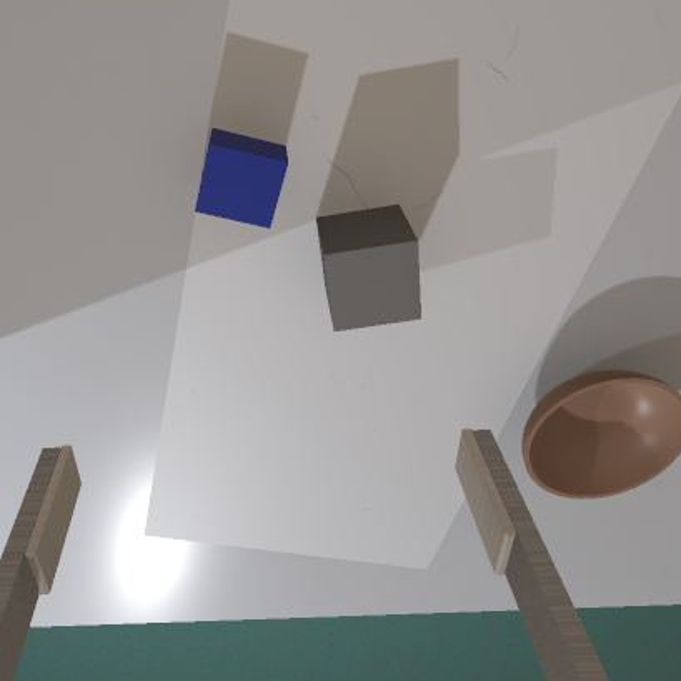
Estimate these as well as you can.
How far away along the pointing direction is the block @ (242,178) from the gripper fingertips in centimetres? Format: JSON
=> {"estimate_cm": 15.5}
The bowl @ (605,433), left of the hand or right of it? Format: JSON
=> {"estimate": "right"}
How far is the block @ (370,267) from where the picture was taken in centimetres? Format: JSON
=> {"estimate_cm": 26.9}
